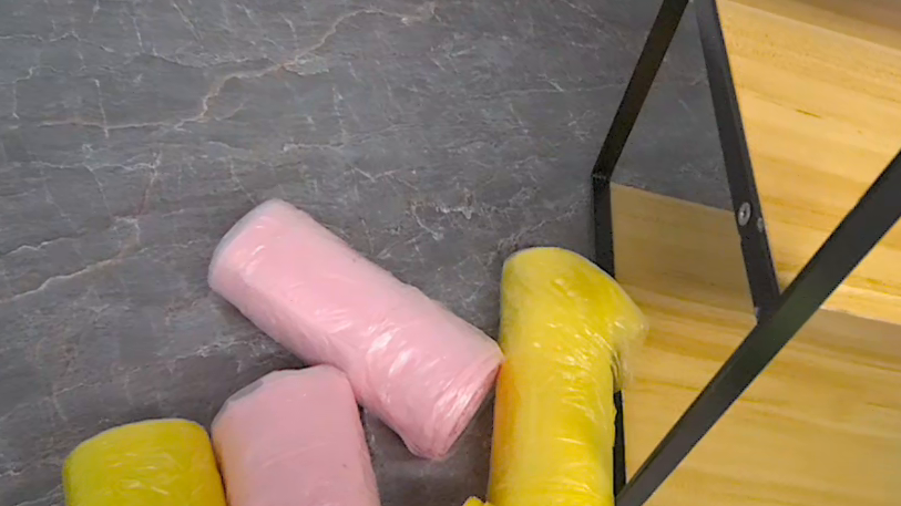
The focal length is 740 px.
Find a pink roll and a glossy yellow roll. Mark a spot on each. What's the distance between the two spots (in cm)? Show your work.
Pink roll: pixel (297, 279), depth ~ 33.7 cm
Glossy yellow roll: pixel (142, 473), depth ~ 26.9 cm
Offset in the image plane ~ 7.1 cm
Depth offset = 33.7 - 26.9 = 6.8 cm
Total distance = sqrt(offset in the image plane**2 + depth offset**2) = sqrt(7.1**2 + 6.8**2) = 9.8 cm
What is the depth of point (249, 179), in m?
0.413
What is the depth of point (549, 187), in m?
0.476
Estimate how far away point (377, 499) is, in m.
0.299
